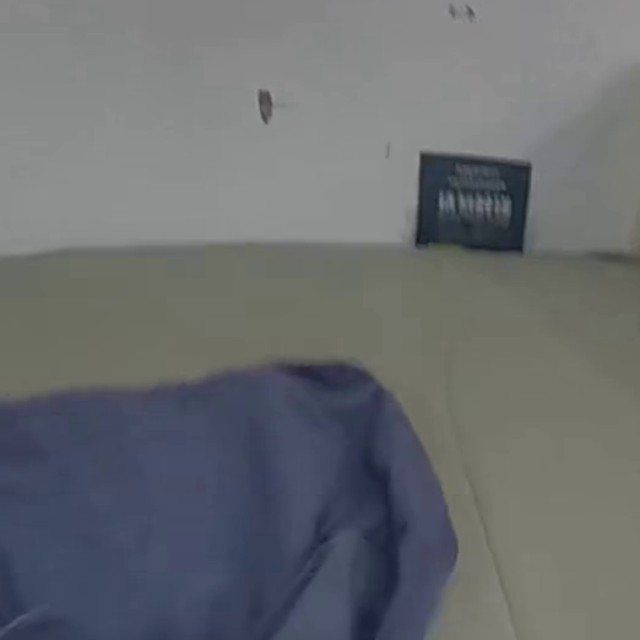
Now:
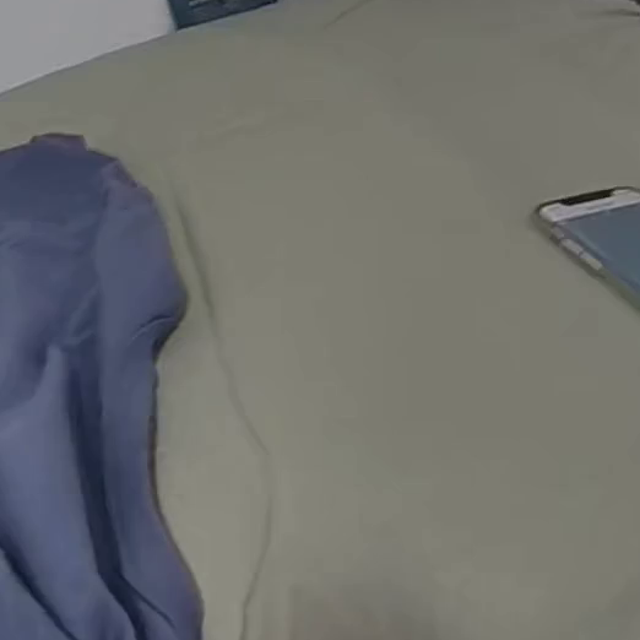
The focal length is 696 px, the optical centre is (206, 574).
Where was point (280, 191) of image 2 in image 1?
out of view
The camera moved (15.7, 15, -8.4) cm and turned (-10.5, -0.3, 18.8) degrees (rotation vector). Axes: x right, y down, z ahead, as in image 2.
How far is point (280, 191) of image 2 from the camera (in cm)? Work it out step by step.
Same point in image 1: out of view, so can't triangulate
Estimated depth ≈ 35.0 cm
